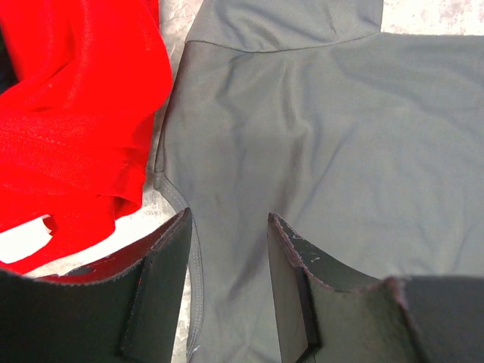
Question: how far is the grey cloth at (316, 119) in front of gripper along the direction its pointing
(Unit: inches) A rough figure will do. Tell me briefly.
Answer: Approx. 5 inches.

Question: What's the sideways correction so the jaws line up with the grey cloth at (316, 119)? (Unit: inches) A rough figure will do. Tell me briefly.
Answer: Close to 3 inches to the right.

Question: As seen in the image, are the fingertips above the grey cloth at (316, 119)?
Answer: No.

